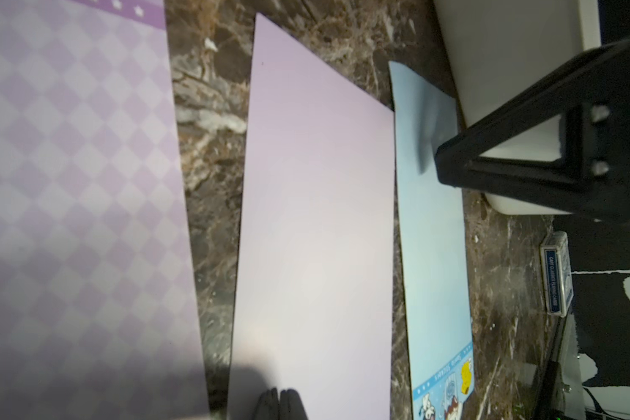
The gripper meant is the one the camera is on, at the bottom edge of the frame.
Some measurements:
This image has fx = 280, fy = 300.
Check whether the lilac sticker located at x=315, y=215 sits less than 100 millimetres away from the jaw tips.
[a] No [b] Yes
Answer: [b] Yes
